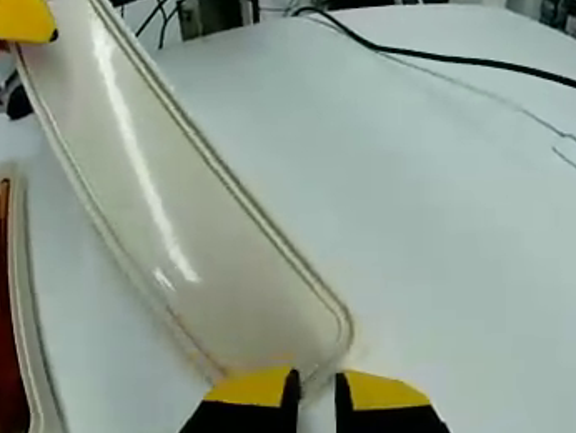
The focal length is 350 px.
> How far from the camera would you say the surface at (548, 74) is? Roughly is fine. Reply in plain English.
The range from the camera to the surface at (548, 74) is 216 millimetres.
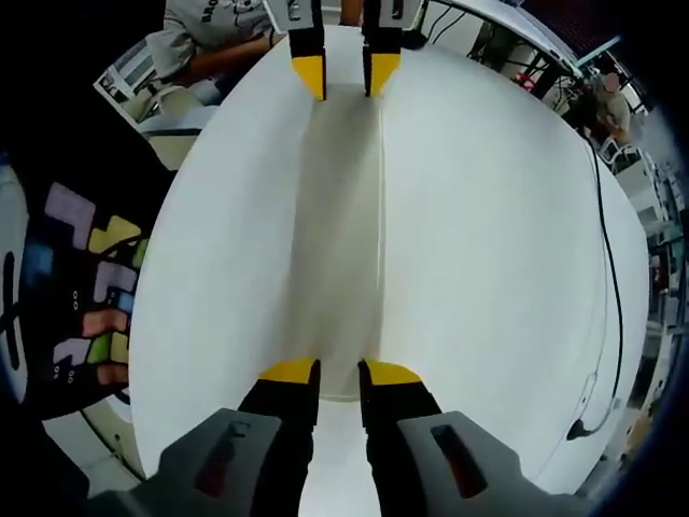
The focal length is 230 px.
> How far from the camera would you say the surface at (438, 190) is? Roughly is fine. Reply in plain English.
The range from the camera to the surface at (438, 190) is 169 millimetres.
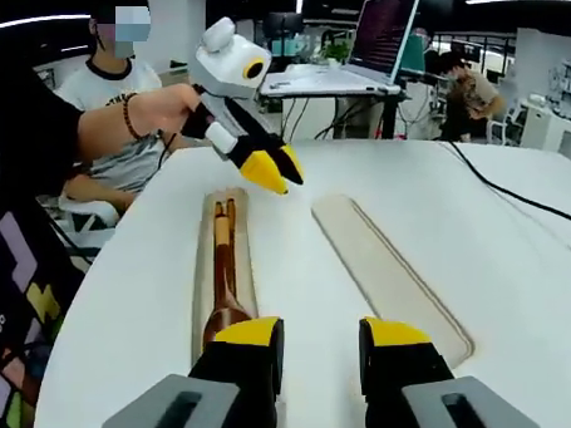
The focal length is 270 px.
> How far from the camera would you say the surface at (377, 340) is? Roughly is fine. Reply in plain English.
The range from the camera to the surface at (377, 340) is 85 millimetres.
